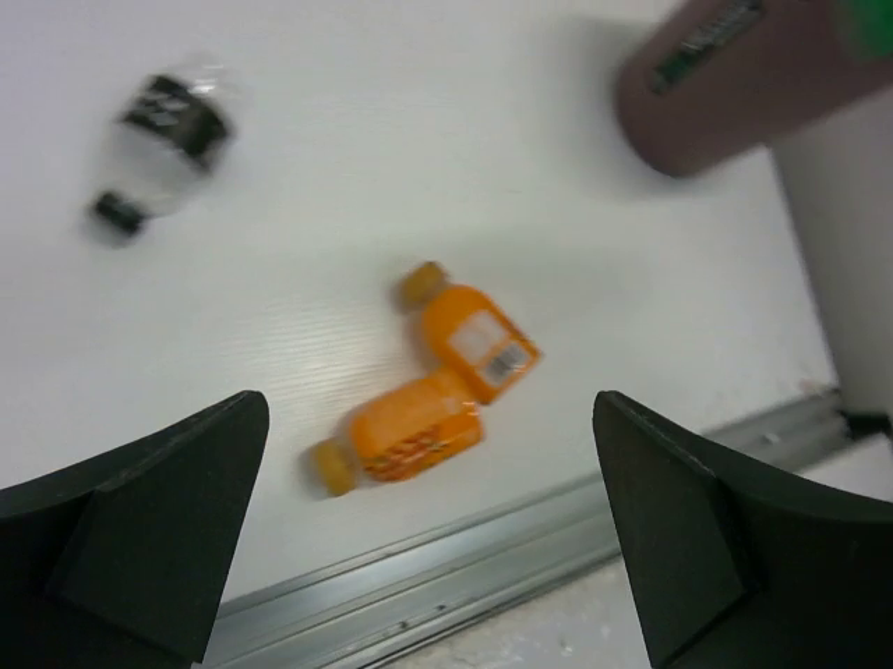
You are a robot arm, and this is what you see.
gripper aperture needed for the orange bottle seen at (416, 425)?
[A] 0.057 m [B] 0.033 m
A
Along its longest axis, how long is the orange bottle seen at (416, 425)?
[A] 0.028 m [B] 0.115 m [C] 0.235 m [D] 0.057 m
B
